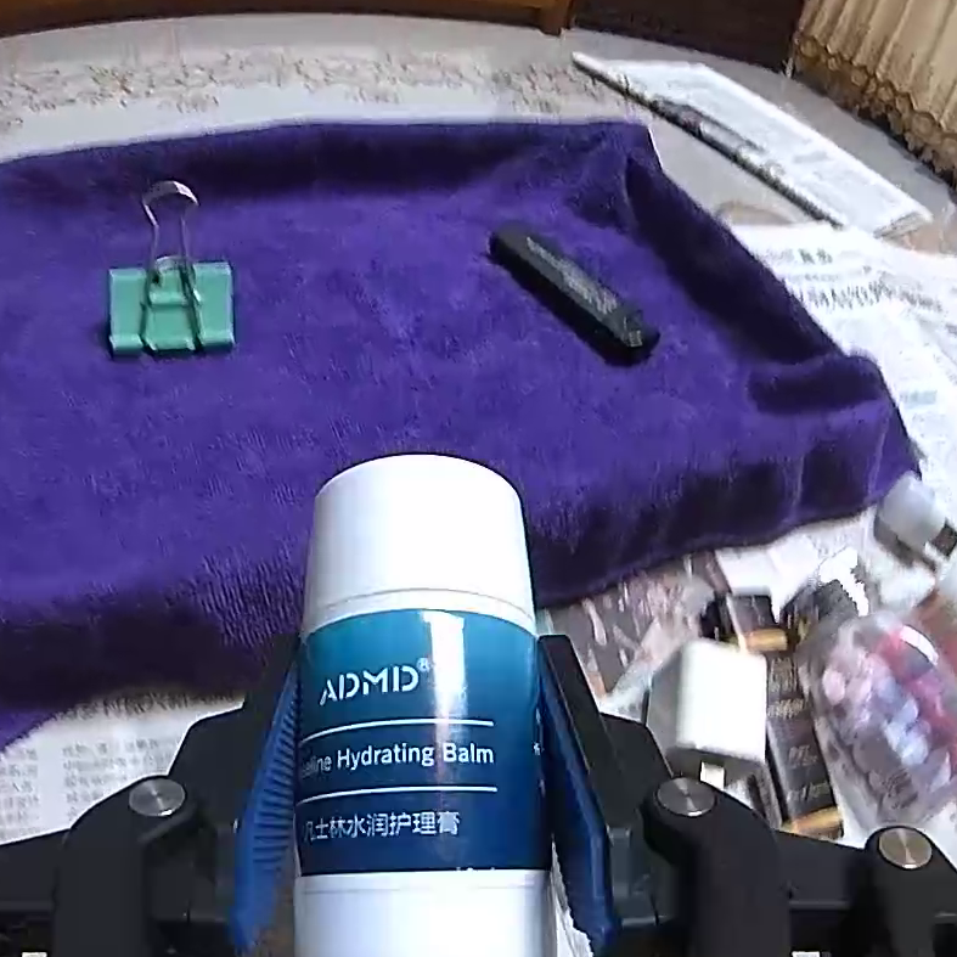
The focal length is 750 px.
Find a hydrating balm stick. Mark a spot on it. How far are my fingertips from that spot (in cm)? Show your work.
Where the fingertips would meet: pixel (416, 663), depth ≈ 13.1 cm
Hydrating balm stick: pixel (421, 716), depth ≈ 8.9 cm
Ahead = object depth - fingertip depth = 8.9 - 13.1 = -4.2 cm
Right of the fingertips ≈ 0.1 cm
Down from the fingertips ≈ -0.4 cm
Straight-line distance = √(ahead² + right² + down²) = √((-4.2)² + 0.1² + (-0.4)²) = 4.2 cm
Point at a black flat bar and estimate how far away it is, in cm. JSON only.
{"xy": [572, 294], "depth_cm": 27.7}
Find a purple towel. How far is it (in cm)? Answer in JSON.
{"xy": [212, 450], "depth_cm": 21.3}
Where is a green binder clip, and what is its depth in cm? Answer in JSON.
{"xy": [169, 310], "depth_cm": 23.3}
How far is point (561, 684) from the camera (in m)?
0.097
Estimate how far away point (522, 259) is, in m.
0.288
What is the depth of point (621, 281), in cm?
30.8
